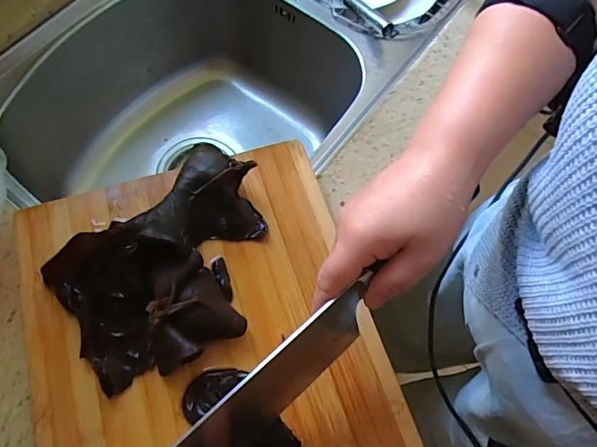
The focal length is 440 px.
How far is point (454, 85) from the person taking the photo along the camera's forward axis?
0.301 meters

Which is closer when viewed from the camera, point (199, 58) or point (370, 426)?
point (370, 426)

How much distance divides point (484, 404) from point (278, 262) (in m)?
0.227

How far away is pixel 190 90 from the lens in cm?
74.2

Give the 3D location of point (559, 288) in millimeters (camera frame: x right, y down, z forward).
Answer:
(142, 35, 251)

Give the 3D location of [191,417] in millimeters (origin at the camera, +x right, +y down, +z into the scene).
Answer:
(-84, 152, 337)

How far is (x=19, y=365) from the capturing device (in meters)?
0.358

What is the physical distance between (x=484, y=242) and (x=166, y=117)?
0.549m

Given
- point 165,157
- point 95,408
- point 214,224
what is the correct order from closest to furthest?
1. point 95,408
2. point 214,224
3. point 165,157

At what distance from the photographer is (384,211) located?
272mm

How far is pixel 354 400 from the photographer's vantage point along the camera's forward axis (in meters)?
0.361

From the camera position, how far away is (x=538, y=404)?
0.321 metres

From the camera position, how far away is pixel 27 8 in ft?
1.682

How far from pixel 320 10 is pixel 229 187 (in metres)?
0.340

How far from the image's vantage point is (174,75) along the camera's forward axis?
72.3 cm

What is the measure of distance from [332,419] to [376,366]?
0.183ft

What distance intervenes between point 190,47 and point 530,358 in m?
0.646

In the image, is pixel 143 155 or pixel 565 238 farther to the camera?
pixel 143 155

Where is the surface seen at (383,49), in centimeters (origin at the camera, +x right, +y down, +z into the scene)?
(11.0, -22.9, 58.5)

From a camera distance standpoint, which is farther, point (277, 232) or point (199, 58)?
point (199, 58)

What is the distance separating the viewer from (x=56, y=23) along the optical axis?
1.726 ft

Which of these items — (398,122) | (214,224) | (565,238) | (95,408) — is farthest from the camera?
(398,122)

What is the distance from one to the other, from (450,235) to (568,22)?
16.0 cm
